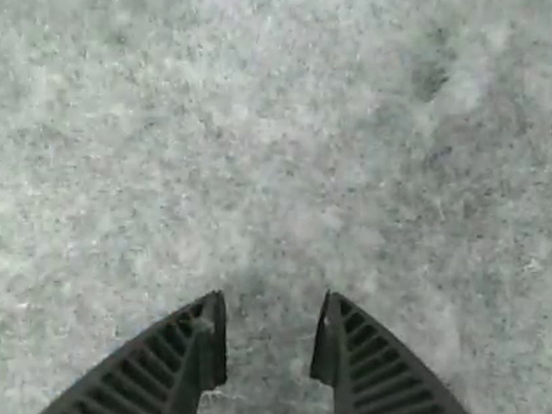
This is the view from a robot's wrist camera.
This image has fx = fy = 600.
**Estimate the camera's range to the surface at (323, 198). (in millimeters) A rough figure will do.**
140 mm

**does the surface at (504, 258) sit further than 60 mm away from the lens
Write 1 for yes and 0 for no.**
1

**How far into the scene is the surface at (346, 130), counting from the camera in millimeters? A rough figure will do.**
142 mm

